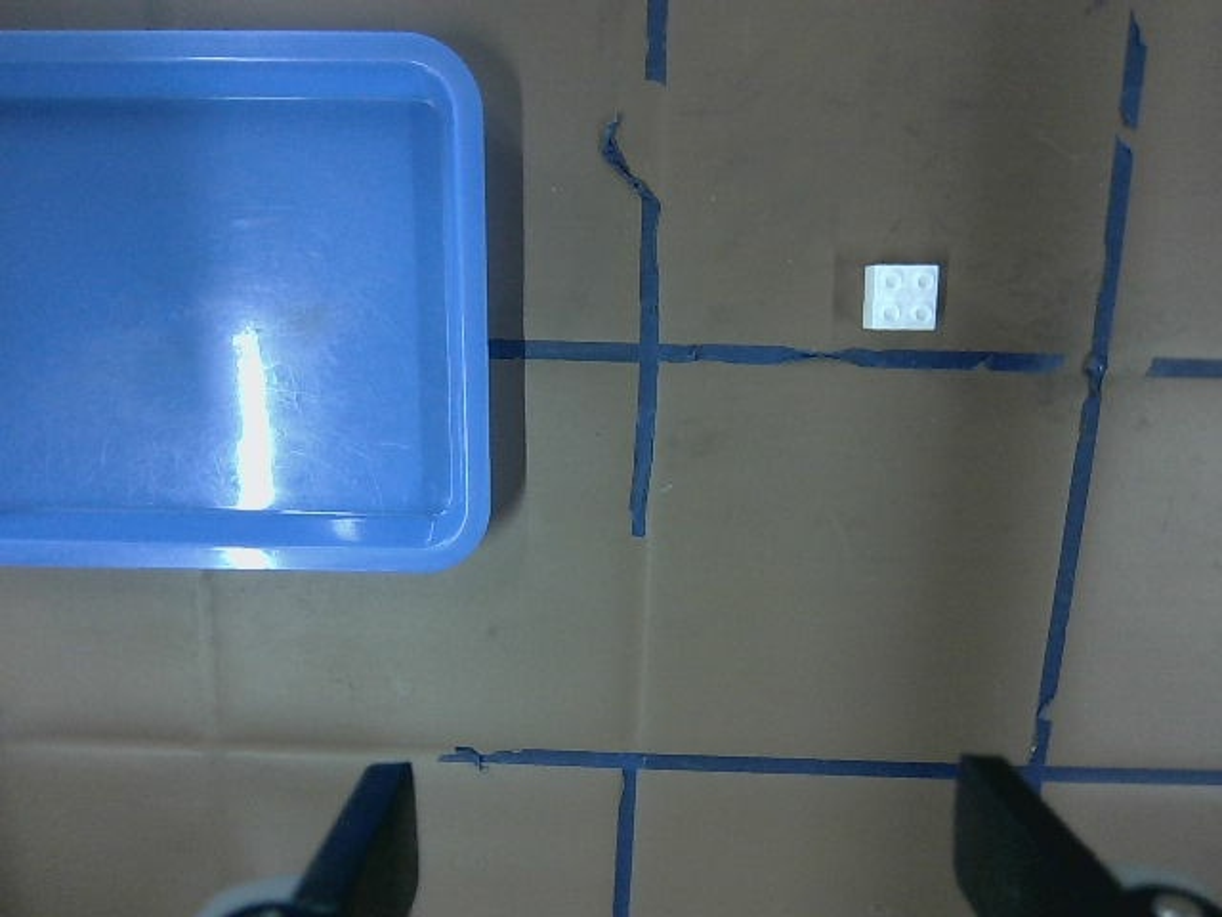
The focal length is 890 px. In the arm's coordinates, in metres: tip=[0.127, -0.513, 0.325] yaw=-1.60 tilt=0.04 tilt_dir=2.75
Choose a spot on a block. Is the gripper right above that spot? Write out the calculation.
Block: at (902, 291)
Spot straight below the gripper: (646, 478)
Gap right in the picture: about 0.128 m
Gap up in the picture: about 0.096 m
Picture right, in the arm's axes = (cos(yaw), sin(yaw)) = (cos(-1.60), sin(-1.60)) = (-0.029, -1.000)
Picture up, in the arm's axes = (-sin(yaw), cos(yaw)) = (1.000, -0.029)
Move = gap right * picture right + gap up * picture up = 0.128 * (-0.029, -1.000) + 0.096 * (1.000, -0.029) = (0.092, -0.131) m
Goal = tip + move = (0.127, -0.513) + (0.092, -0.131) = (0.219, -0.644) m
Length of the move = sqrt(0.092^2 + (-0.131)^2) = 0.160 m
Lined up (within 0.02 m)? 0.160 >= 0.02, so no
